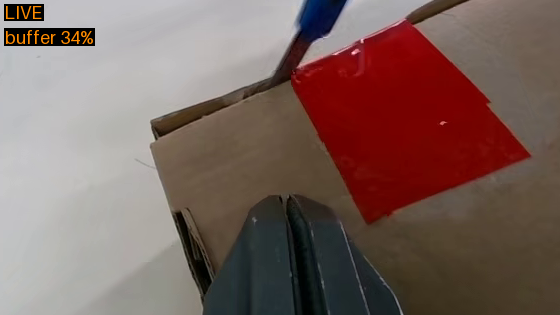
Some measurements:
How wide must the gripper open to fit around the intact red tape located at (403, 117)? 4.5 cm
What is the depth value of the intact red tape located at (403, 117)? 10.9 cm
